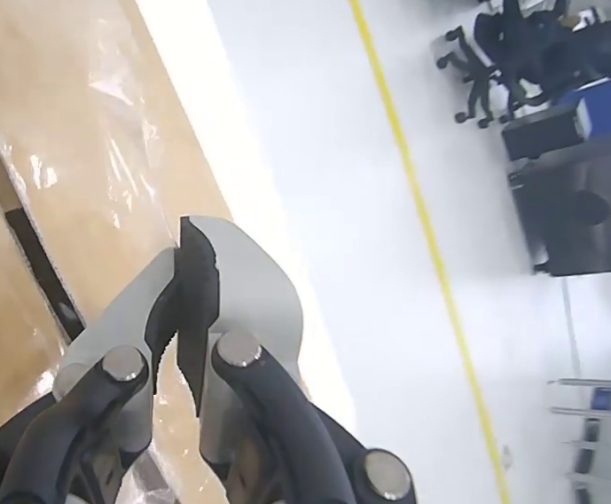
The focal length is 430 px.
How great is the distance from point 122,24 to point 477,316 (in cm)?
269.7

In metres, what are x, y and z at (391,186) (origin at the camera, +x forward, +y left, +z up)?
(2.109, -0.372, 0.302)

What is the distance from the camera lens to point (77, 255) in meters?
0.17

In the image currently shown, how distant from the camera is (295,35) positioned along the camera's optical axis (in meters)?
1.70

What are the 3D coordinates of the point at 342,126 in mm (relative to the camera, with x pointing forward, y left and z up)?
(1860, -140, 525)

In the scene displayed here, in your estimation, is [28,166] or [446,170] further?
[446,170]

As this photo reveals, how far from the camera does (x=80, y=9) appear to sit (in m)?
0.19

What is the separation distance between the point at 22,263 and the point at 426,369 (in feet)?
7.07

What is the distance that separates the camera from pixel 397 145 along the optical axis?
2216 millimetres

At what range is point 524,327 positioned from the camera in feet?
10.61

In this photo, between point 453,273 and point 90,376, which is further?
point 453,273

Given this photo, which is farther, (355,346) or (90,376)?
(355,346)

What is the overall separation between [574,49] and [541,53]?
0.15 m

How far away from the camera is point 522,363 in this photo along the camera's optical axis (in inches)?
123.50

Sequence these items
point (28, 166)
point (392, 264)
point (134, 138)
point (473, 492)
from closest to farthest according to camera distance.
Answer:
point (28, 166)
point (134, 138)
point (392, 264)
point (473, 492)

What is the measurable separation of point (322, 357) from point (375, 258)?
1.37m

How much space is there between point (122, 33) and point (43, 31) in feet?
0.14

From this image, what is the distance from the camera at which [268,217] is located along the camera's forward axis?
520 mm

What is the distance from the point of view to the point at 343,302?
1694 mm

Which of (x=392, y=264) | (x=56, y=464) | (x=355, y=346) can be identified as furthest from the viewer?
(x=392, y=264)

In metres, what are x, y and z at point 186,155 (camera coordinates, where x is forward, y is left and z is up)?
(0.223, 0.065, 0.053)

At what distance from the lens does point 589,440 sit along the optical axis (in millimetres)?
3829

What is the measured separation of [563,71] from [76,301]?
118.67 inches
